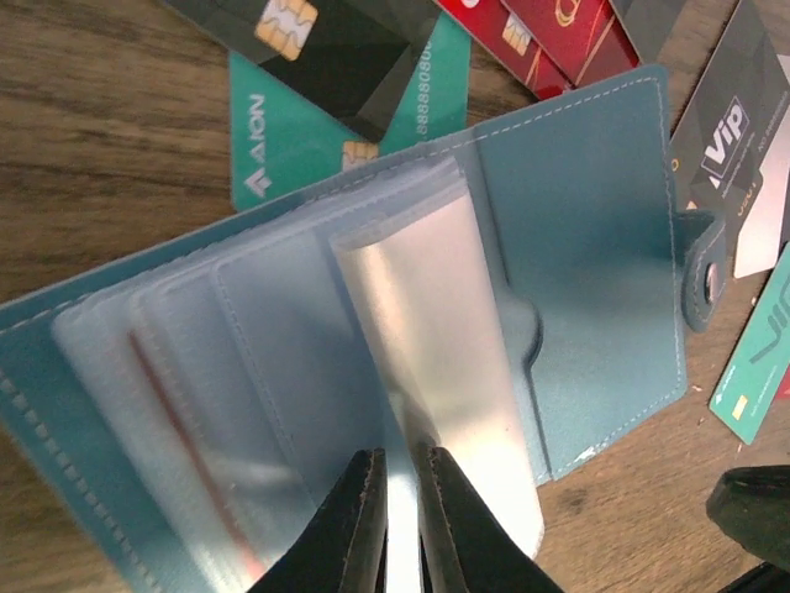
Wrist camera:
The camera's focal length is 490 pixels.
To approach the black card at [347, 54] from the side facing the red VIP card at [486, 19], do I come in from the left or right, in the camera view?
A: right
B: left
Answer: A
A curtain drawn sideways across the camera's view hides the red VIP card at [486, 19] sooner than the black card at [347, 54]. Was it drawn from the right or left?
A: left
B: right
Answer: B
